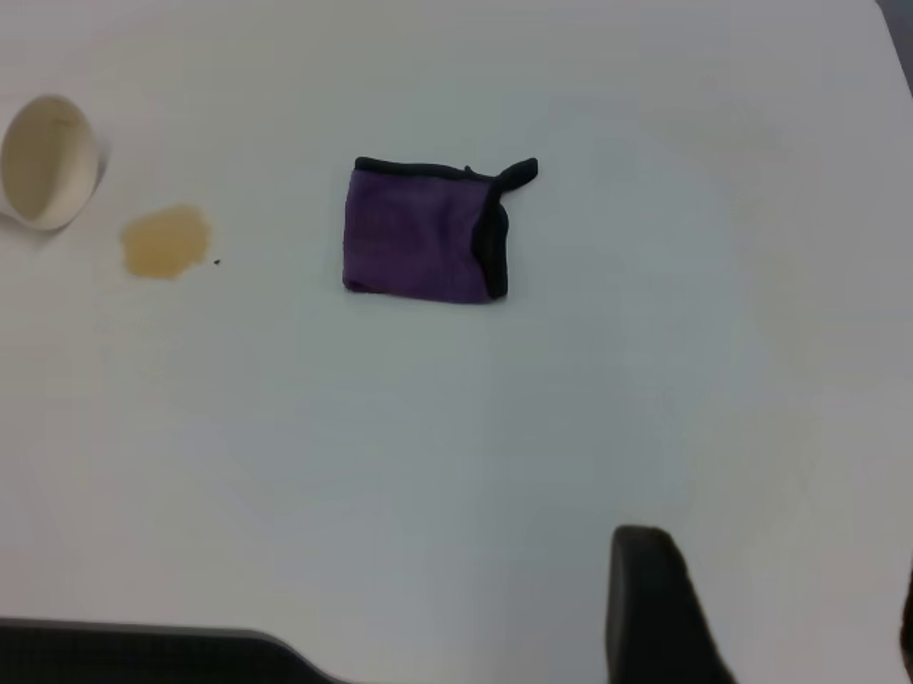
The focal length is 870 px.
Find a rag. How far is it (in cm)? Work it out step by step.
Location: (420, 235)
Edge pixels: (344, 230), (507, 231)
Size in pixels = sqrt((507 - 344)^2 + (231 - 230)^2) = 163 px
Actual size ≈ 11.4 cm
Depth = focal length * actual size / size in pixels = 870 * 11.4 / 163 = 60.8 cm
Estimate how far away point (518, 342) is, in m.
0.569
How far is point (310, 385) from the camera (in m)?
0.549
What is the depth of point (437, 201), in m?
0.617
